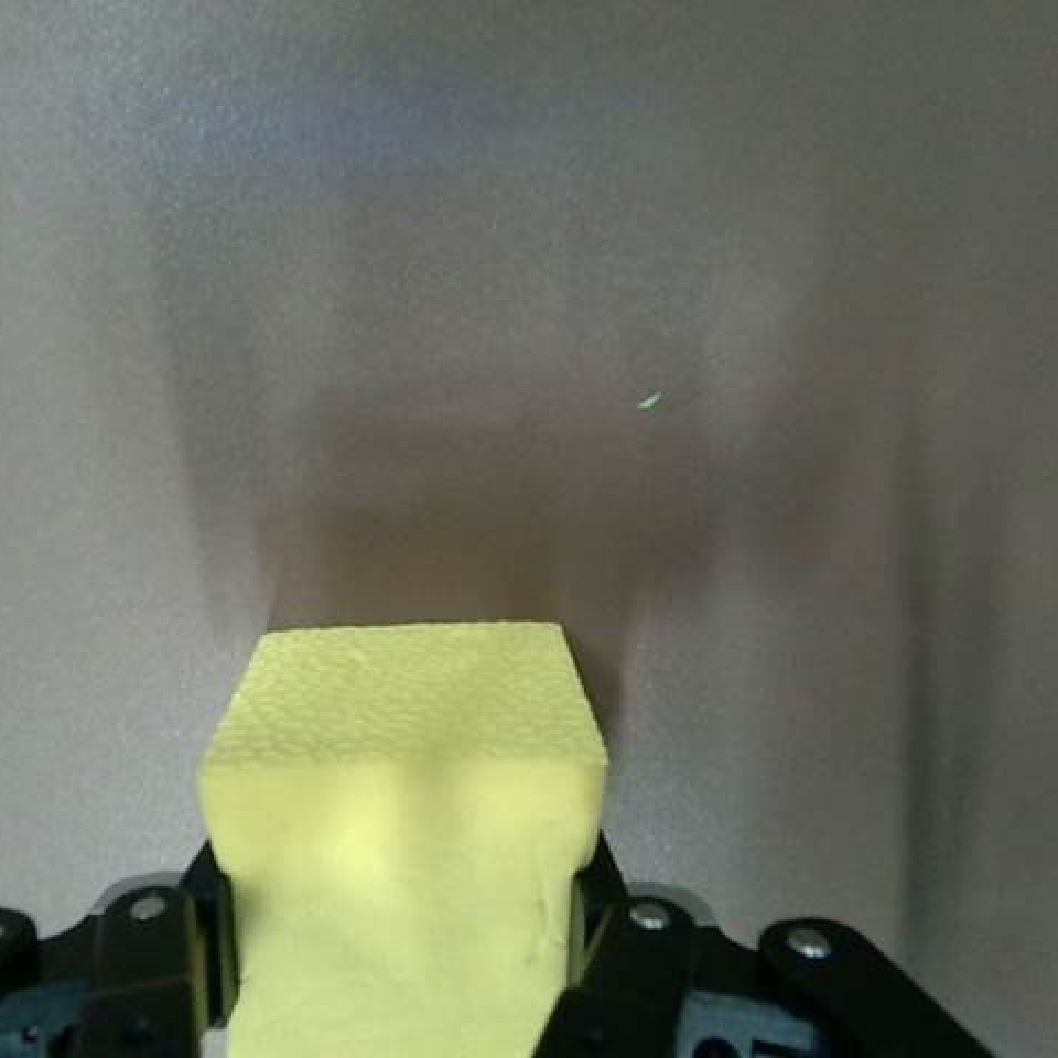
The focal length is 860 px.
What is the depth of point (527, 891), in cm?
12.4
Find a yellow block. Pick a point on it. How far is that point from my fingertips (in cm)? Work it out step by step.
Where the fingertips would meet: pixel (414, 861), depth ≈ 16.4 cm
Yellow block: pixel (404, 776), depth ≈ 11.9 cm
Ahead = object depth - fingertip depth = 11.9 - 16.4 = -4.5 cm
Right of the fingertips ≈ 0.2 cm
Down from the fingertips ≈ -2.9 cm
Distance = √(ahead² + right² + down²) = √((-4.5)² + 0.2² + (-2.9)²) = 5.4 cm
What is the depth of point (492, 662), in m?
0.152
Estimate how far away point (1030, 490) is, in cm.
17.1
